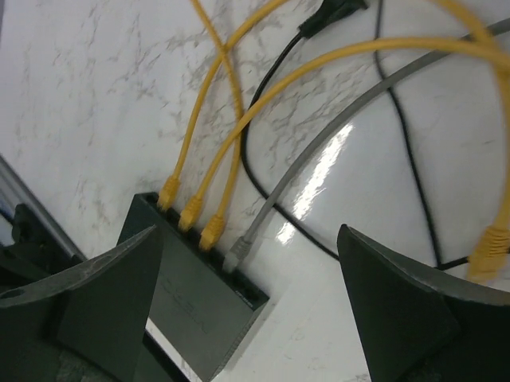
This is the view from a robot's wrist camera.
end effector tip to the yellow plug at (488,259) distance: 0.12 metres.
